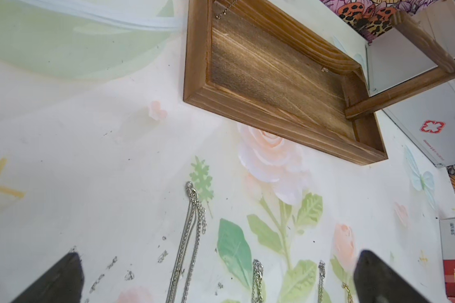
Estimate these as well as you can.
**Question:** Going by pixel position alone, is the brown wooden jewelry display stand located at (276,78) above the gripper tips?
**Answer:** yes

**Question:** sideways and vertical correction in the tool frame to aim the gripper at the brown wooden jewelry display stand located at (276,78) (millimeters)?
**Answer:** right 69 mm, down 36 mm

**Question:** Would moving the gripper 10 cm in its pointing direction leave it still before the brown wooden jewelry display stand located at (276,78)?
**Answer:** yes

